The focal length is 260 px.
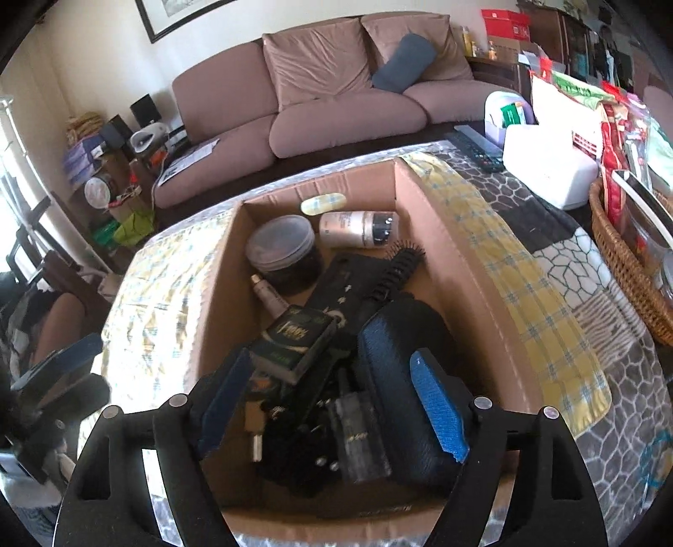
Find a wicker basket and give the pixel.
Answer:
(622, 269)

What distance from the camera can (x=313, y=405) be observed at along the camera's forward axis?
0.628ft

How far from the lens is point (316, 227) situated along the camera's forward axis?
370 millimetres

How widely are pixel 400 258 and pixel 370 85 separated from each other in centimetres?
128.3

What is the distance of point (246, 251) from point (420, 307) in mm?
208

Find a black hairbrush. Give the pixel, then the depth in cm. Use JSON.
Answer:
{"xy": [395, 269], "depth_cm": 27.4}

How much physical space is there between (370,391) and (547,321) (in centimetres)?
20.7

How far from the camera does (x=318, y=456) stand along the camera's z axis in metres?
0.161

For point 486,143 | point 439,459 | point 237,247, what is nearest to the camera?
point 439,459

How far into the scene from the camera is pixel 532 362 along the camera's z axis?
184mm

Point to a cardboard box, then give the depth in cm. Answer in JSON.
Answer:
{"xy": [446, 252], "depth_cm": 20.9}

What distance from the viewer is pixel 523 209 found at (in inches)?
12.23

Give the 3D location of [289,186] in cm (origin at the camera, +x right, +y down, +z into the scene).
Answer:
(-5.4, -12.2, 32.0)

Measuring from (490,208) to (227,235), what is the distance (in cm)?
36.3

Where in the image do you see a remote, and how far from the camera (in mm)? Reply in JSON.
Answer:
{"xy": [475, 149], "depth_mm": 411}

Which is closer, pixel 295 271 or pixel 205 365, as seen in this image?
pixel 205 365

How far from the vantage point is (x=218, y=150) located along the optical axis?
0.921 m

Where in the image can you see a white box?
(546, 163)

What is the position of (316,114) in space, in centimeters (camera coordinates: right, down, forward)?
(-5.3, -65.7, 88.1)

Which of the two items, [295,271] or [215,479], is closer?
[215,479]

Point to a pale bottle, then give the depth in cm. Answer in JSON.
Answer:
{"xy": [357, 229], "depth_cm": 30.3}

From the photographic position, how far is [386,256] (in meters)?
0.306

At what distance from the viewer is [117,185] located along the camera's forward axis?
1.180 meters
